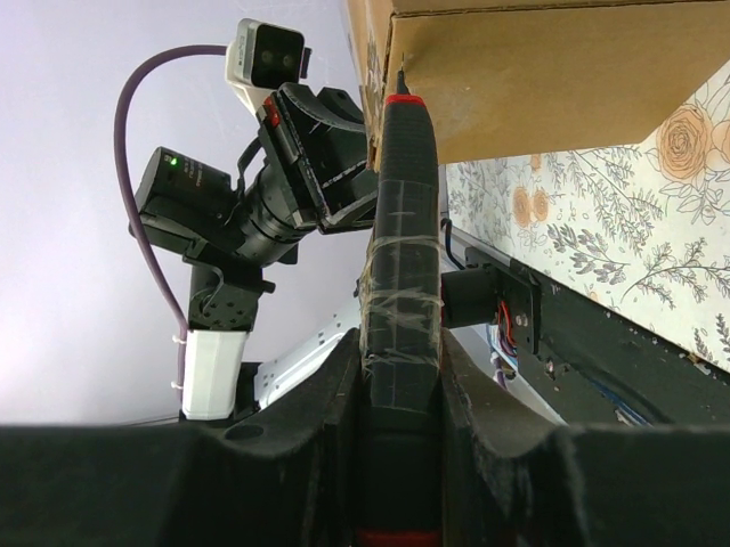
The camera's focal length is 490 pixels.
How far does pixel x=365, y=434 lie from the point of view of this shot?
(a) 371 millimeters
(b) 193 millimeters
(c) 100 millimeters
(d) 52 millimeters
(c)
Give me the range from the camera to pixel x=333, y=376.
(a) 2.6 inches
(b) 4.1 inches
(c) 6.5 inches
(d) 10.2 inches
(b)
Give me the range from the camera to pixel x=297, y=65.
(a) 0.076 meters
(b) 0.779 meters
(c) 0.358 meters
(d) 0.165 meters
(c)
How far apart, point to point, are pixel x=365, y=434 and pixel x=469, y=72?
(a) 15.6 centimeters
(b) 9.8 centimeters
(a)
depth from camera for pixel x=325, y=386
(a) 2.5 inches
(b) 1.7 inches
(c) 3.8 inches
(c)
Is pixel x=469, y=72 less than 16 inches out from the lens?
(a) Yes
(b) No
(a)
